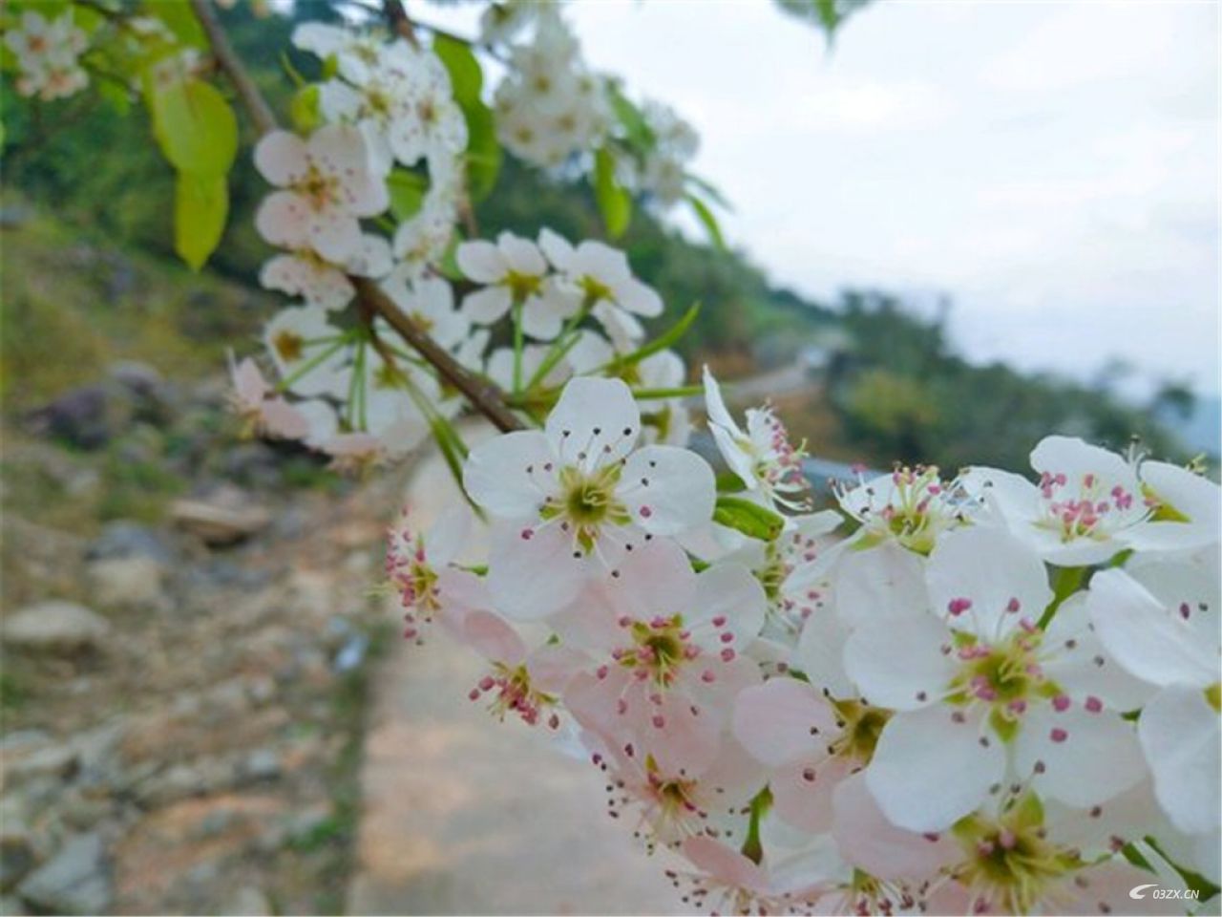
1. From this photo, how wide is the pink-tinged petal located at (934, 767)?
1.3cm
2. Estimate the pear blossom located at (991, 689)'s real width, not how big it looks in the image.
3.2cm
